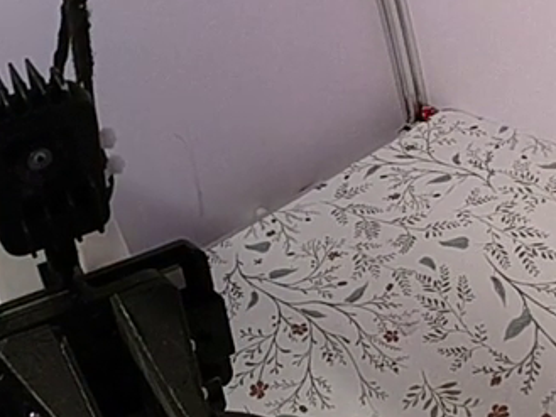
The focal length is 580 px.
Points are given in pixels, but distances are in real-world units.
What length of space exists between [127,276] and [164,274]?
0.045ft

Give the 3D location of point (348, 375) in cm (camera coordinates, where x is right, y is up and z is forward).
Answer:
(6.4, -14.3, 48.3)

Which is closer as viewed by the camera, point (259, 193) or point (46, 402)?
point (46, 402)

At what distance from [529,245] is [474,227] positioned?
6.9 centimetres

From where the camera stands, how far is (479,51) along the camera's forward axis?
0.698m

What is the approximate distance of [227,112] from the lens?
72.6cm

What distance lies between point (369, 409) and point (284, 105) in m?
0.440

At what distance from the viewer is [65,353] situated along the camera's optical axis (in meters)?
0.158

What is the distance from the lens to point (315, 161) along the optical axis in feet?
2.701

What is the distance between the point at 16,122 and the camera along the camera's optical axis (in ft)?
0.444

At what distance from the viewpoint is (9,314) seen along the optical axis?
0.176 m

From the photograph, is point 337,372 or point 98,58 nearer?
point 337,372

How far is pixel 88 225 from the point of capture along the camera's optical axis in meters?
0.167

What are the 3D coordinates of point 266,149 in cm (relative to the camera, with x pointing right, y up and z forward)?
(-1.6, 7.9, 77.5)

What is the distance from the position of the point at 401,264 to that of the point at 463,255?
6.5 cm

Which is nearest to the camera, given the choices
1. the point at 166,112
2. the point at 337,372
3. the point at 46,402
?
the point at 46,402

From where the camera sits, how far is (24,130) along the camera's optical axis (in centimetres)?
13.8

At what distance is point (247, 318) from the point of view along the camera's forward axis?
1.901ft

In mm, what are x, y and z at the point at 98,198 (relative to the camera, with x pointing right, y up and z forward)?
(-52, 3, 164)

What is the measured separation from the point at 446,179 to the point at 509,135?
0.389 ft

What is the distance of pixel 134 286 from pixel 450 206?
0.506m

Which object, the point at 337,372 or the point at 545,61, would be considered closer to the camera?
the point at 337,372

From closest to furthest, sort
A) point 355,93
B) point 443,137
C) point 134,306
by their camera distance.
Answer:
point 134,306
point 443,137
point 355,93
